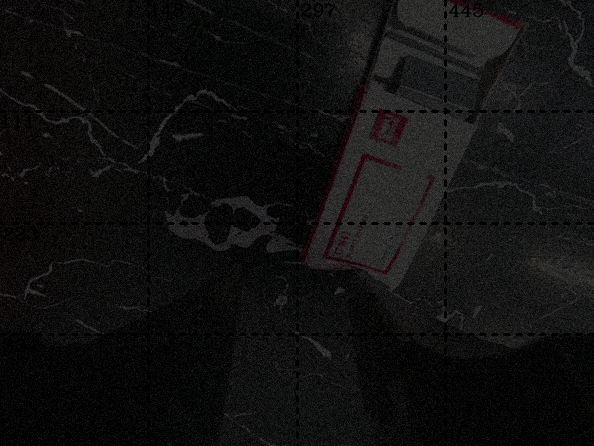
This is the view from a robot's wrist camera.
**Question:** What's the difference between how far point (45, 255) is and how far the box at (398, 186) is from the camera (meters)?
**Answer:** Around 0.026 m.

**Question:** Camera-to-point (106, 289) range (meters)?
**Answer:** Around 0.157 m.

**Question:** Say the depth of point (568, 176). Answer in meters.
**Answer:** Around 0.135 m.

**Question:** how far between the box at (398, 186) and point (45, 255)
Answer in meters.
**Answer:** Around 0.147 m.

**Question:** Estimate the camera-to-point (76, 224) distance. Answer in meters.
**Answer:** Around 0.146 m.

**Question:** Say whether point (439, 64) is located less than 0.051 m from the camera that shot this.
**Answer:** No.

